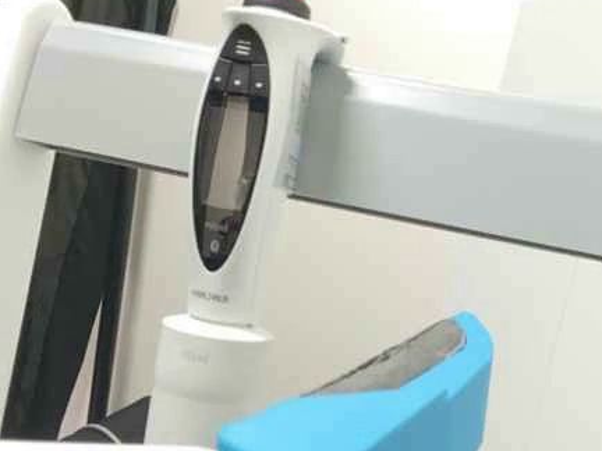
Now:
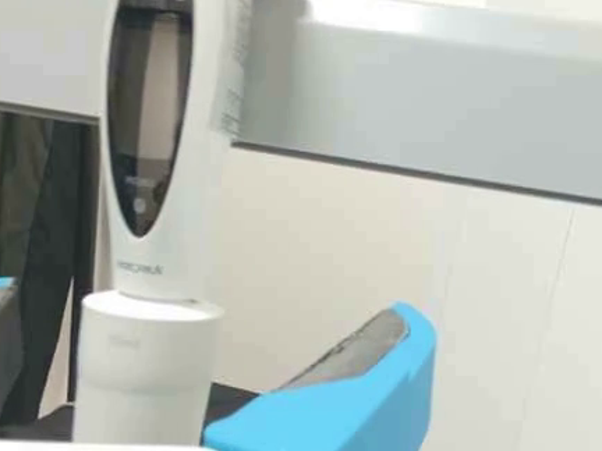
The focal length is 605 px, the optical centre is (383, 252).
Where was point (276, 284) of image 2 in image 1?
[295, 316]
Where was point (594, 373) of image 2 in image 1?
[593, 409]
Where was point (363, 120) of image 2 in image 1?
[396, 181]
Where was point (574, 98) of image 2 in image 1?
[573, 170]
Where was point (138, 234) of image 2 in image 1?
[211, 269]
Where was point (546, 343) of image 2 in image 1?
[552, 380]
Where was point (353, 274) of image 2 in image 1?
[370, 309]
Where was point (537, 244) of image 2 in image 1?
[545, 288]
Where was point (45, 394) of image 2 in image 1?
[66, 414]
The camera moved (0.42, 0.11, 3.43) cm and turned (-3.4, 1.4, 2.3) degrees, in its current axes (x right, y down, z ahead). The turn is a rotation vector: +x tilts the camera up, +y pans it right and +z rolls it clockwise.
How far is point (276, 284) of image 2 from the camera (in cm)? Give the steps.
In image 1: (295, 316)
Lens distortion: small
With the camera's turn undone = (295, 316) rotated by (3.4, -1.4, -2.3) degrees = (282, 284)
Parallax in x = 282 − 276 = 6 px, too small to triangulate
Estimated depth ≈ 104.2 cm
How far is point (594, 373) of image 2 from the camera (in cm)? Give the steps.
In image 1: (593, 409)
Lens distortion: small
With the camera's turn undone = (593, 409) rotated by (3.4, -1.4, -2.3) degrees = (579, 362)
Parallax in x = 579 − 594 = -15 px
Pixels from centre = 579 − 383 = 196 px
Depth = (focal length × move right − pixels from centre × move ahead) / parallax = (605 × 0.42 − 196 × 3.43) / (-15) = (254.1 − 672.28) / (-15) = -418.18 / (-15) = 27.9 cm
